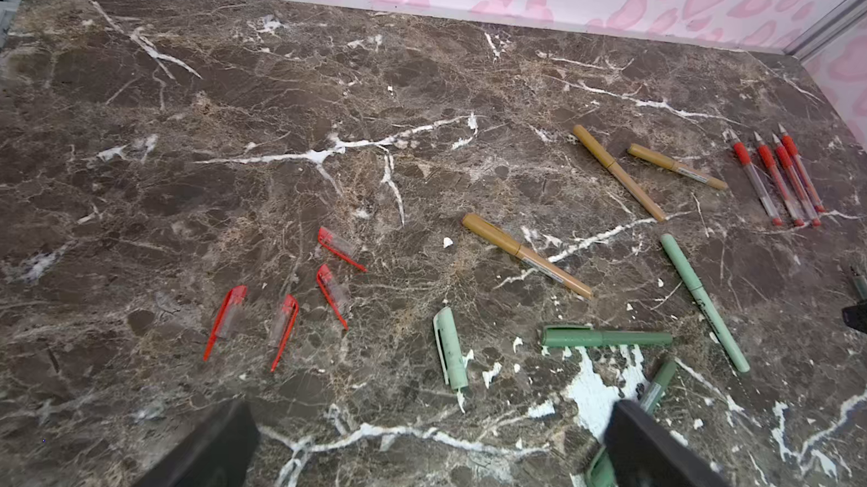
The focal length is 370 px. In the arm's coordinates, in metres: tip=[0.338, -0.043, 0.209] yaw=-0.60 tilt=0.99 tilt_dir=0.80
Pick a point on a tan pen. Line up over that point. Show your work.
Tan pen: at (475, 223)
Spot straight below the gripper: (354, 425)
Error right in the image ≈ 0.099 m
Error up in the image ≈ 0.154 m
Image right, in the arm's axes = (cos(yaw), sin(yaw)) = (cos(-0.60), sin(-0.60)) = (0.825, -0.565)
Image up, in the arm's axes = (-sin(yaw), cos(yaw)) = (0.565, 0.825)
Move = error right * image right + error up * image up = 0.099 * (0.825, -0.565) + 0.154 * (0.565, 0.825) = (0.169, 0.071) m
Goal = tip + move = (0.338, -0.043) + (0.169, 0.071) = (0.507, 0.028) m
Length of the move = sqrt(0.169^2 + 0.071^2) = 0.183 m
Lined up already (within 0.02 m)? 0.183 >= 0.02, so no
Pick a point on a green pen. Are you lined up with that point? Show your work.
Green pen: at (693, 283)
Spot straight below the gripper: (354, 425)
Error right in the image ≈ 0.335 m
Error up in the image ≈ 0.116 m
Image right, in the arm's axes = (cos(yaw), sin(yaw)) = (cos(-0.60), sin(-0.60)) = (0.825, -0.565)
Image up, in the arm's axes = (-sin(yaw), cos(yaw)) = (0.565, 0.825)
Move = error right * image right + error up * image up = 0.335 * (0.825, -0.565) + 0.116 * (0.565, 0.825) = (0.342, -0.094) m
Goal = tip + move = (0.338, -0.043) + (0.342, -0.094) = (0.680, -0.137) m
Length of the move = sqrt(0.342^2 + (-0.094)^2) = 0.355 m
Lined up (within 0.02 m)? 0.355 >= 0.02, so no
